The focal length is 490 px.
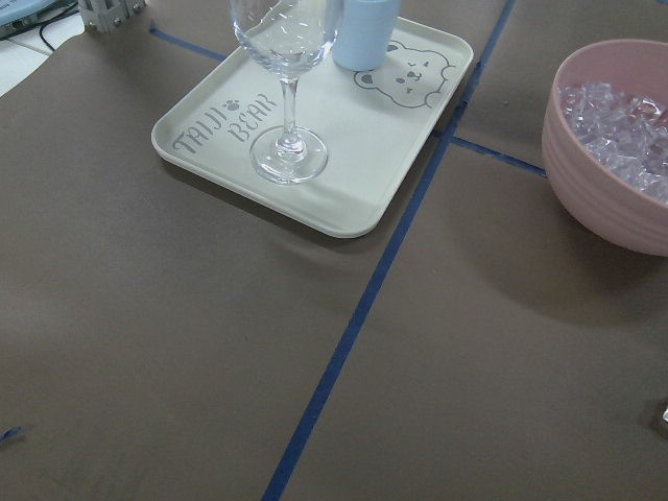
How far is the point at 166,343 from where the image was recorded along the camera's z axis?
13.36 inches

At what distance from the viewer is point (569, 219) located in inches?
16.71

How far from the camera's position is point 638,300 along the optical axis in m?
0.383

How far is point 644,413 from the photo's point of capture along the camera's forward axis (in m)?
0.334

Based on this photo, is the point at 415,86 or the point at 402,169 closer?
the point at 402,169

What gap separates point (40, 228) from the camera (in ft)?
1.262

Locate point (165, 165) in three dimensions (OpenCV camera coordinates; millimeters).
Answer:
(-149, -78, 428)

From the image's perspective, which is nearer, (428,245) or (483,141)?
(428,245)

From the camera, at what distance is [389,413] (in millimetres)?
323

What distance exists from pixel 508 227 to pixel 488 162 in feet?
0.248

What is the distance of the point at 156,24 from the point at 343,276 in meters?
0.376

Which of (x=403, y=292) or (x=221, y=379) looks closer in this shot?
(x=221, y=379)

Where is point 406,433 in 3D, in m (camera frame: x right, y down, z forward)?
(0.047, 0.118, 0.317)

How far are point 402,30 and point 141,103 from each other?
300 millimetres

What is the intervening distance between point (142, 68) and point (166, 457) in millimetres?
383

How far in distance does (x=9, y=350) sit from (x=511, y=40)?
1.913 feet

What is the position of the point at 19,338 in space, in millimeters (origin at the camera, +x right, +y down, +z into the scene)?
(-218, 59, 334)

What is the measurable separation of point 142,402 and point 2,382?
94 mm

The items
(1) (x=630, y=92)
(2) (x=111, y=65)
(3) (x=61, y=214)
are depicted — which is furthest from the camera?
(2) (x=111, y=65)

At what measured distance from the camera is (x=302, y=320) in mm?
355

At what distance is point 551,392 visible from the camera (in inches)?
13.29

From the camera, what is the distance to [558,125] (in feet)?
1.171

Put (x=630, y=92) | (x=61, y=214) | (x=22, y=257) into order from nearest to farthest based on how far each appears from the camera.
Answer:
(x=22, y=257) < (x=61, y=214) < (x=630, y=92)
